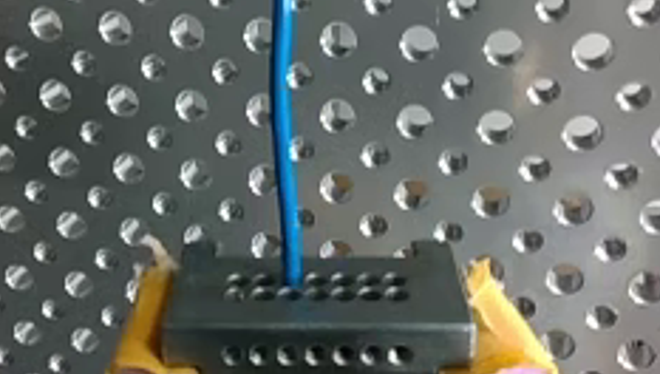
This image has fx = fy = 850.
**Quick one: depth of pixel x=627, y=358 (inches)? Roughly is fine. Format: JSON**
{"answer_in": 9}

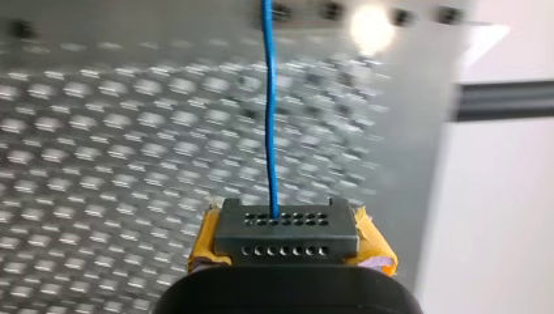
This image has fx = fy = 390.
**Quick one: depth of pixel x=510, y=73 (inches)? Roughly is fine. Format: JSON**
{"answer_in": 11}

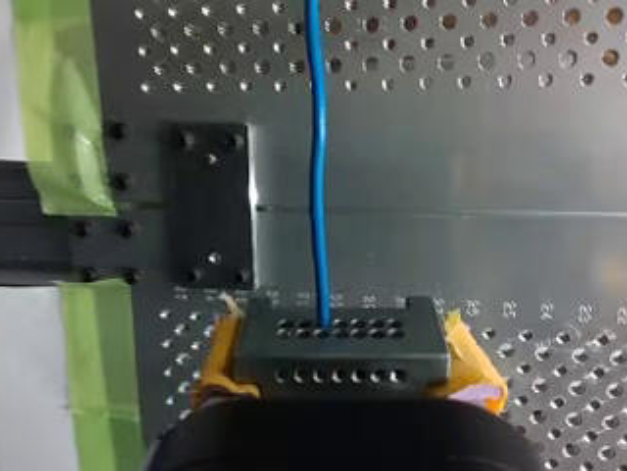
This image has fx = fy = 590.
**Quick one: depth of pixel x=218, y=169 (inches)? Roughly is fine. Format: JSON**
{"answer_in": 14}

